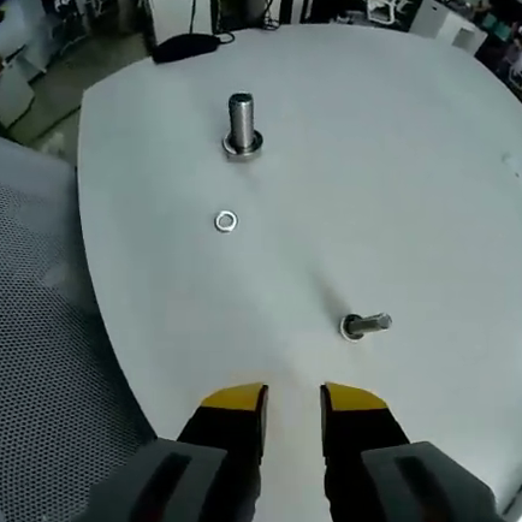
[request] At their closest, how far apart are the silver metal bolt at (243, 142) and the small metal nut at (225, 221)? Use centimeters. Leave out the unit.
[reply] 5.0
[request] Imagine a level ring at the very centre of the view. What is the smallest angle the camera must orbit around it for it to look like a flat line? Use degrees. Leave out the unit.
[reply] 72
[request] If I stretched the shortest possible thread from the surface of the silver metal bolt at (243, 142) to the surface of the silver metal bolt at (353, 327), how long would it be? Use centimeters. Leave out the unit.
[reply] 15.3
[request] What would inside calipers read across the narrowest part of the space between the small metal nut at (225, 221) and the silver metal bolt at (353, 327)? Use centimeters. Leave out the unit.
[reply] 10.9
